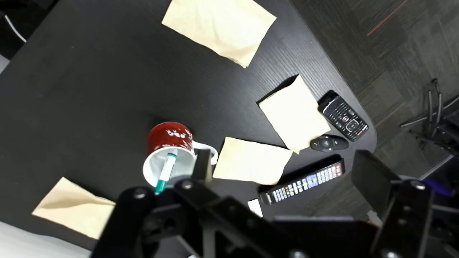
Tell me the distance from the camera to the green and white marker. 462 mm, roughly.
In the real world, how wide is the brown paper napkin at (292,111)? It measures about 108 mm.
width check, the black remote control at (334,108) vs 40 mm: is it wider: yes
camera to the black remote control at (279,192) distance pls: I'd estimate 655 mm.
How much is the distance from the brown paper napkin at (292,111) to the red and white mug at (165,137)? I get 274 mm.
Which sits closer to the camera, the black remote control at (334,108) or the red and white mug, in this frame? That's the red and white mug.
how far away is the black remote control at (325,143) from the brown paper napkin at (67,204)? roughly 581 mm
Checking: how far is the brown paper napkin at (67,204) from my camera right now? Around 552 mm.
